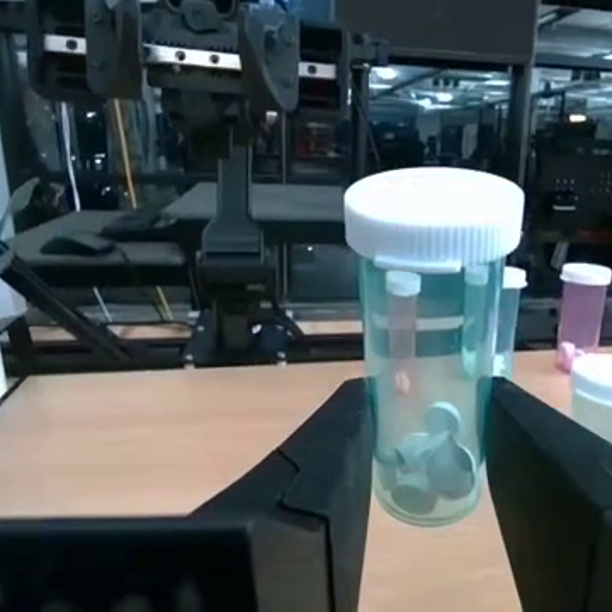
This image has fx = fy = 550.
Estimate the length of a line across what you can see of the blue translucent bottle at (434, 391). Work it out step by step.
Real size ≈ 6.4 cm
Endpoints: (434, 169), (434, 524)
Apparent size = 524 − 169 = 355 px
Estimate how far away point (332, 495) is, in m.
0.062
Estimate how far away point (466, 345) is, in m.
0.088
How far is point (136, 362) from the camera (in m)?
0.649
